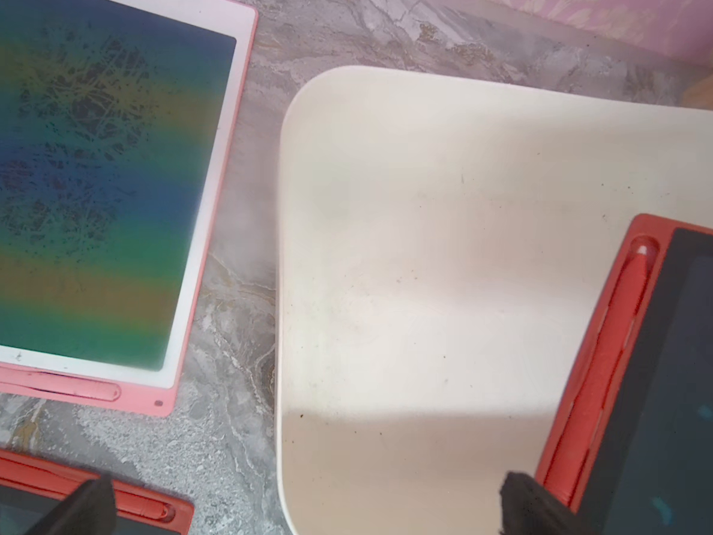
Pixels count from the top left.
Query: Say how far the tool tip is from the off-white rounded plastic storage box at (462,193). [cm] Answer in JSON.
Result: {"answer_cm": 27.5}
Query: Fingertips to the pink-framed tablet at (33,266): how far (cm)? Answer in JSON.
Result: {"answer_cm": 23.7}
